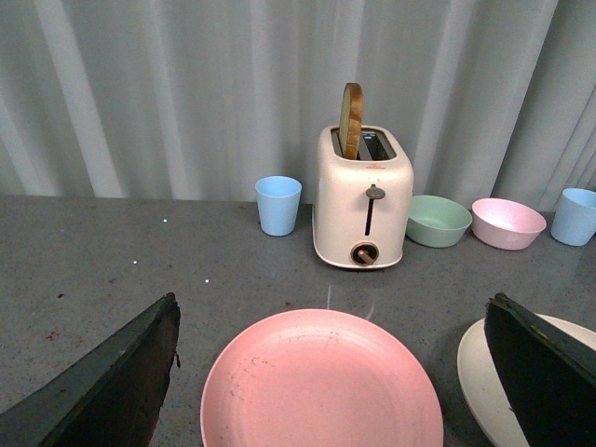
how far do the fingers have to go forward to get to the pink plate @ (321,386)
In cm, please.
18.4 cm along the approach axis.
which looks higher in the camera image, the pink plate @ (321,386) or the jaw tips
The jaw tips are higher in the camera image.
